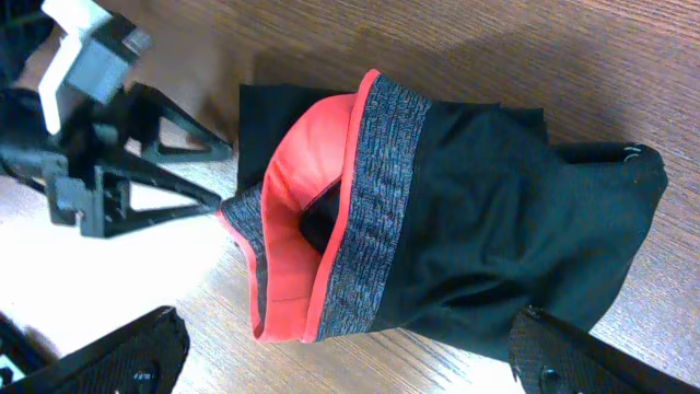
Tell me if pixel (283,19) is farther away than pixel (654,113). yes
Tell me if pixel (423,31) is farther away than pixel (159,112). no
Tell me if pixel (101,56) is farther away than pixel (205,162). no
In this picture, how far from the camera is pixel (679,120)? Roughly is fine. 20 centimeters
